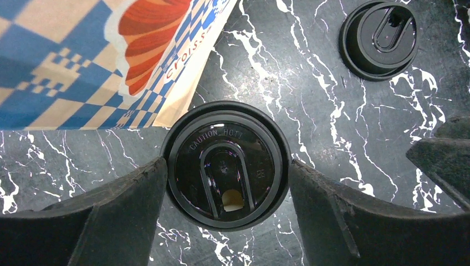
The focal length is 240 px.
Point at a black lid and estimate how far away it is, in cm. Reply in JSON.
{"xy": [379, 29], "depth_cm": 25.3}
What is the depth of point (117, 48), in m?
0.062
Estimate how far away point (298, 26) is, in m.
0.269
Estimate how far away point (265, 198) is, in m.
0.144
